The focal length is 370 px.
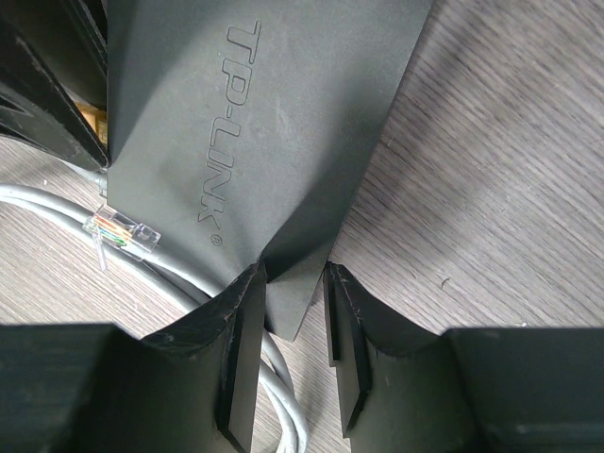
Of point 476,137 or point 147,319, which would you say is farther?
point 147,319

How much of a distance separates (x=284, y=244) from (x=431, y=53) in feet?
0.276

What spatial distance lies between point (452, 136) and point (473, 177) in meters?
0.017

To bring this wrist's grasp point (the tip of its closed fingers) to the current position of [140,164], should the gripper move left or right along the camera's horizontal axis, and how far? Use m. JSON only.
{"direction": "left", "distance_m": 0.062}

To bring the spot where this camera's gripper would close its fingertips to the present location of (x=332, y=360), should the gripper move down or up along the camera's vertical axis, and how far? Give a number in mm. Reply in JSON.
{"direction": "down", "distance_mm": 27}

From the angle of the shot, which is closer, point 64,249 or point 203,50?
point 203,50

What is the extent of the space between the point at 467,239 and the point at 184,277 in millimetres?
120

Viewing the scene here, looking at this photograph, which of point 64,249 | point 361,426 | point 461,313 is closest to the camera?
point 361,426

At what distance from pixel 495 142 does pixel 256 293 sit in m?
0.095

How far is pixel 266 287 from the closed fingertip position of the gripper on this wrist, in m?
0.016

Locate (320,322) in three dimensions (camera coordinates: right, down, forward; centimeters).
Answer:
(0.9, 4.9, 18.9)

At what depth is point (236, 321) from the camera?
0.285 feet

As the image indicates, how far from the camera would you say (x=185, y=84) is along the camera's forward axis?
126mm

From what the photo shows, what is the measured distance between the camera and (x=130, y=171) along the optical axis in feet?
0.491

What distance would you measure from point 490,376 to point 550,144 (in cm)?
11.8

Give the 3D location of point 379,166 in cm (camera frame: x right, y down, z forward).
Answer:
(2.9, -2.3, 14.3)

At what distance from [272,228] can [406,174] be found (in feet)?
0.181

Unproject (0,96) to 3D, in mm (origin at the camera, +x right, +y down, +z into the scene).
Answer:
(-90, -39, 109)

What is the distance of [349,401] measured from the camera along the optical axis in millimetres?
83

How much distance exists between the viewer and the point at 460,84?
0.399ft

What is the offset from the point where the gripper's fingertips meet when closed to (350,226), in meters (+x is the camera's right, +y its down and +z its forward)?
(0.023, -0.018, 0.009)

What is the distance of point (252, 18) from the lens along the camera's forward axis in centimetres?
11.0

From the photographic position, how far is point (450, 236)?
0.146 m

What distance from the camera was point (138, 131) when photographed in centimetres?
14.0

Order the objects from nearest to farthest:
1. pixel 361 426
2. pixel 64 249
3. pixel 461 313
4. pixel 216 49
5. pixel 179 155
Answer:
pixel 361 426 < pixel 216 49 < pixel 179 155 < pixel 461 313 < pixel 64 249

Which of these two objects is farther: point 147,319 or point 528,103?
point 147,319

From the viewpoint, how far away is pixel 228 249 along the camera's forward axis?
0.501 ft
